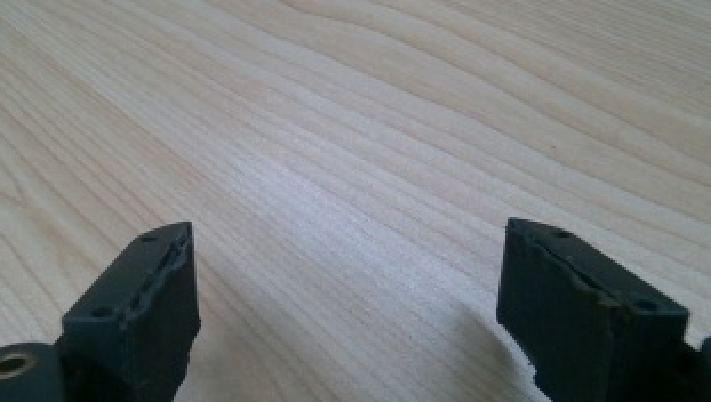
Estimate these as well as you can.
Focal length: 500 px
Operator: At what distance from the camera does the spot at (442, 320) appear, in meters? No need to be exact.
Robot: ~0.11 meters
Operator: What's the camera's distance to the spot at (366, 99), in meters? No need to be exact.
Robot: ~0.15 meters
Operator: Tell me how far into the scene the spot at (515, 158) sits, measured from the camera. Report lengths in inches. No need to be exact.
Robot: ~6 inches
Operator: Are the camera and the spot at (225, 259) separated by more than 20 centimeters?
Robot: no
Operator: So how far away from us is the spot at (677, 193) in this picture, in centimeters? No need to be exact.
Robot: ~14 centimeters
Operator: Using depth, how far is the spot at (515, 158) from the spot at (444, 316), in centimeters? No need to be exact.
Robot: ~5 centimeters
